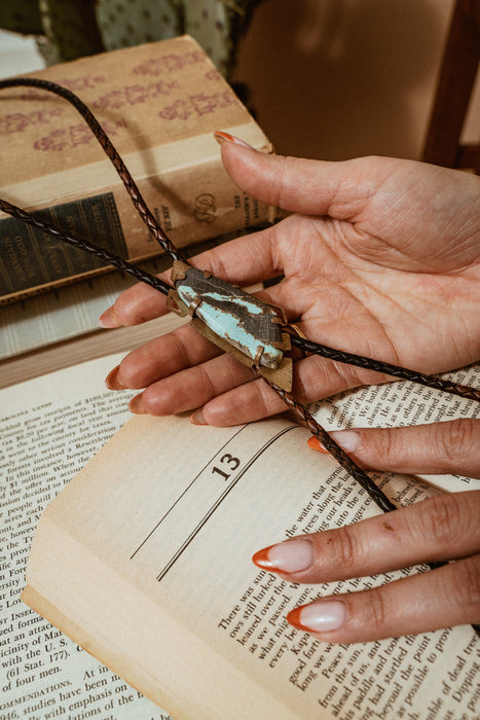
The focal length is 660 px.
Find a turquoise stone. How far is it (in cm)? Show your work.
Position in the image: (233, 316)
Opposite edges: (183, 278), (283, 354)
Span in pixels = √((283 − 183)² + (354 − 278)²) = 126 px
Actual span ≈ 4.6 cm
Depth = focal length × actual span ÷ span in pixels = 660 × 4.6 ÷ 126 = 24.1 cm
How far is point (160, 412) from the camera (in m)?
0.245
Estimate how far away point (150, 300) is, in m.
0.266
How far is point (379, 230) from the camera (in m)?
0.272
